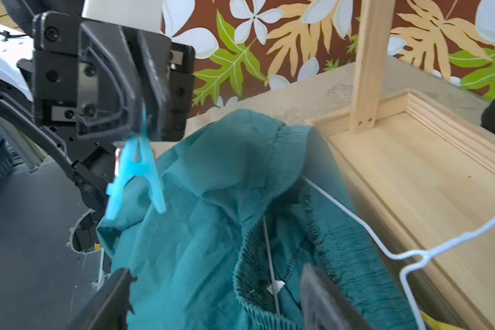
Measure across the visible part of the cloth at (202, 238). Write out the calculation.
Real size ≈ 28.1 cm
Endpoints: (100, 239), (368, 237)
Size in pixels = √((368 − 100)² + (239 − 237)²) = 268 px
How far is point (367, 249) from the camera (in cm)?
22.3
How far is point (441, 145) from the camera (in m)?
0.468
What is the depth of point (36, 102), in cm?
15.9
